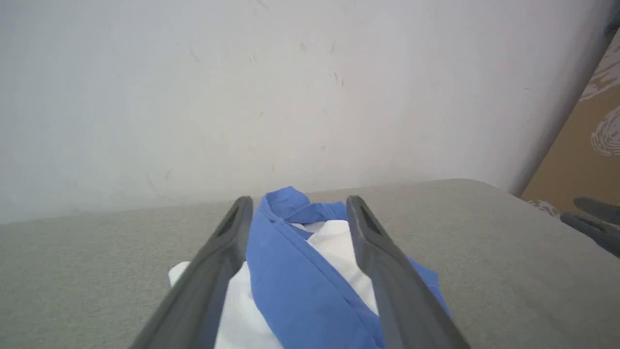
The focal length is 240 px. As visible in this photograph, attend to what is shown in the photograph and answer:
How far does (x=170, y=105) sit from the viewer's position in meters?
0.45

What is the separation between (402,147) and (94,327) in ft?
2.24

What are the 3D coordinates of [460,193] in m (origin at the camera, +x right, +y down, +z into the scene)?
(0.339, 0.055, 0.526)

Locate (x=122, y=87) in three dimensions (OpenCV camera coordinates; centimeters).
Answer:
(-32.4, -14.4, 41.1)

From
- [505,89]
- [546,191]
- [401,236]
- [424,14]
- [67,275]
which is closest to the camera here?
[67,275]

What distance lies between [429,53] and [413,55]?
1.78 inches

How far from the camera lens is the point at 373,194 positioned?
47.0cm

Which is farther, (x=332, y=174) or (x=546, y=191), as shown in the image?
(x=546, y=191)

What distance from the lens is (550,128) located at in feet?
2.76

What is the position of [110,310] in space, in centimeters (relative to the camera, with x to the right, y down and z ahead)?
(-18.1, 13.0, 21.2)

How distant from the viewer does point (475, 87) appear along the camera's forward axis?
63.7 cm

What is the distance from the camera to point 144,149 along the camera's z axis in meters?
0.47

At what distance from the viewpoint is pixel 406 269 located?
68 mm

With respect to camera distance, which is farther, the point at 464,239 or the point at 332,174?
the point at 332,174

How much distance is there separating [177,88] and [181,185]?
21.3 cm

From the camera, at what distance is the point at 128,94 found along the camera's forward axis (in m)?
0.42

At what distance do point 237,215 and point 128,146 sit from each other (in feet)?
1.63

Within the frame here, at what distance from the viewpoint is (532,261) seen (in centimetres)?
33.8

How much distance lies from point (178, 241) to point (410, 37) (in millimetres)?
585

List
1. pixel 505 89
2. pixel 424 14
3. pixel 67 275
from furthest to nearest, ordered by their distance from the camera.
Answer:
pixel 505 89 → pixel 424 14 → pixel 67 275

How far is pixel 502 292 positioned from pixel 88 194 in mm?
726

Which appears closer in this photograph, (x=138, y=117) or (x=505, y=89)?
(x=138, y=117)

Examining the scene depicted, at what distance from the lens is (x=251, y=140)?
530 millimetres
